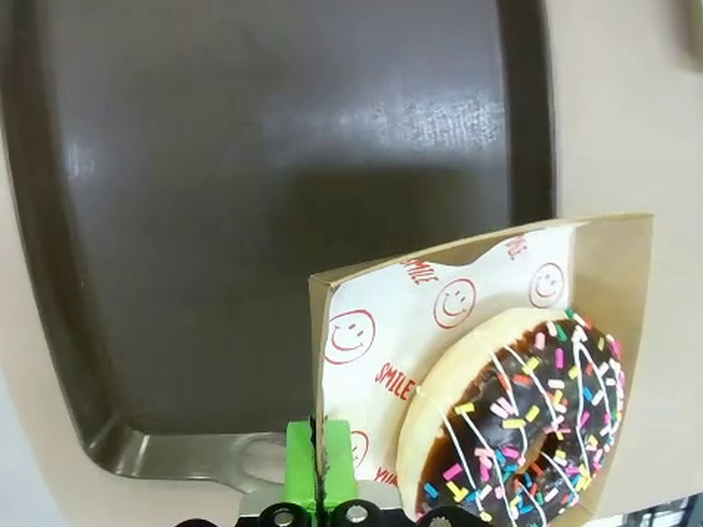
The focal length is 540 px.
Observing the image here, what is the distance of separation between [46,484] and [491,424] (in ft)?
1.158

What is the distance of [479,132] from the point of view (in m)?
0.271

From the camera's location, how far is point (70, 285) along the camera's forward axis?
284 millimetres

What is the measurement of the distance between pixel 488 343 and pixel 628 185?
0.626ft

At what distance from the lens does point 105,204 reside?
276 millimetres

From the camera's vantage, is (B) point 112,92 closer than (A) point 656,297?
Yes

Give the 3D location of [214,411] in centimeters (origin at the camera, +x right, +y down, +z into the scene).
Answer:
(-8.4, 9.2, 31.6)

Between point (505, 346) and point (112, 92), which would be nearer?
point (505, 346)

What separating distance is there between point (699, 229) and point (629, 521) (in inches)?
18.00

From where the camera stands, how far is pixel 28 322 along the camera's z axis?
29.7 centimetres

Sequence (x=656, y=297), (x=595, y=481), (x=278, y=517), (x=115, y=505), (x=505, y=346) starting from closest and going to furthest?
(x=278, y=517) → (x=505, y=346) → (x=595, y=481) → (x=656, y=297) → (x=115, y=505)

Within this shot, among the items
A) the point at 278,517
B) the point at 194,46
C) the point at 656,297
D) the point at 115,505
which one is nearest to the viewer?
the point at 278,517

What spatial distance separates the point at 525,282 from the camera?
0.544 ft

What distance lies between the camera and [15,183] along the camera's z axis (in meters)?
0.248

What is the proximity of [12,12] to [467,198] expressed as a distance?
0.273 metres

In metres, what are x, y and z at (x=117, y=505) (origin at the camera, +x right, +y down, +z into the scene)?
(-0.173, 0.180, 0.343)

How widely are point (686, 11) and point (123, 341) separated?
0.399 meters

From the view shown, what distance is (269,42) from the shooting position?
0.255 m

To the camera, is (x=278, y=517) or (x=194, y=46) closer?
(x=278, y=517)

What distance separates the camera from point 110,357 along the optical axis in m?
0.305

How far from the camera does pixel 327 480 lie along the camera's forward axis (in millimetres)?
115

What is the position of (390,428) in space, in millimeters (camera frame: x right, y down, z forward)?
(12, 50, 156)

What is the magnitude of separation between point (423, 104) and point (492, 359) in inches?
6.24
